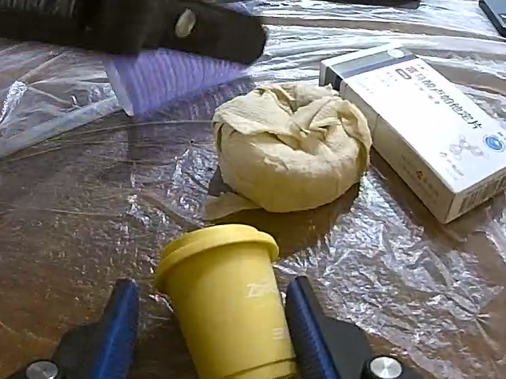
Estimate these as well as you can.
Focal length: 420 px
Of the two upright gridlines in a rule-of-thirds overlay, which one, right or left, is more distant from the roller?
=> right
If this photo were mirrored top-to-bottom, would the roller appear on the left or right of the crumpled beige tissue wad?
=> left
